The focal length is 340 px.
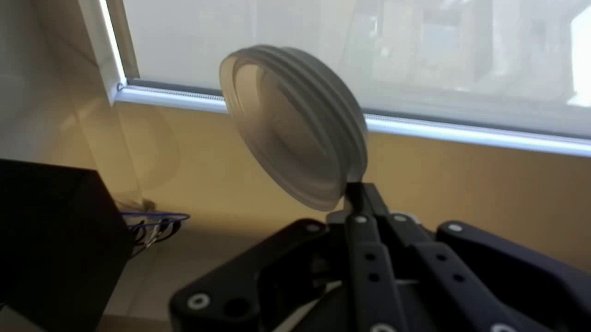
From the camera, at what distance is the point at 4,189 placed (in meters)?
0.411

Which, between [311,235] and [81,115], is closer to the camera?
[311,235]

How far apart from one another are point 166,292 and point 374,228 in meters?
1.102

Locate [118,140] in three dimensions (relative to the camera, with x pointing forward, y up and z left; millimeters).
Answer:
(946, 74, 498)

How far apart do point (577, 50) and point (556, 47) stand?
0.160 ft

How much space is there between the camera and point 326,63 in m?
0.842

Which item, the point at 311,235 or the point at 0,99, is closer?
the point at 311,235

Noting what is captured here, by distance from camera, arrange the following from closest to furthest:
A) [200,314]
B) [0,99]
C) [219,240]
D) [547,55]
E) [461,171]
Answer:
[200,314], [0,99], [547,55], [461,171], [219,240]

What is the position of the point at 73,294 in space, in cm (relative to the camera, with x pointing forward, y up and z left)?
(45.3, -17.0, 29.9)

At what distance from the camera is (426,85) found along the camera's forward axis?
87.1 cm

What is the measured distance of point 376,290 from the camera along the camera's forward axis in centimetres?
8.2

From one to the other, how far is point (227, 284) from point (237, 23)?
800mm

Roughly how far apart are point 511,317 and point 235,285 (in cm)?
6.5

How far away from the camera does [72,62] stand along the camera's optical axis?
0.790 meters

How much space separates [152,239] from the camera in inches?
44.16

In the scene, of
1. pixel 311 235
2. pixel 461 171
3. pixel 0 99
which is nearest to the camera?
pixel 311 235

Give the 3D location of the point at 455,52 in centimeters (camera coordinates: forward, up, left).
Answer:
(81.0, 27.4, -37.9)

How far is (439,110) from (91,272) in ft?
2.840

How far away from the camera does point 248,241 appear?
1.239 metres

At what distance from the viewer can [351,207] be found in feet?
0.468

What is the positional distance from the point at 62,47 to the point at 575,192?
142.2 centimetres

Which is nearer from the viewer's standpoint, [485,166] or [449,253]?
[449,253]

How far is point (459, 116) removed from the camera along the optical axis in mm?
933
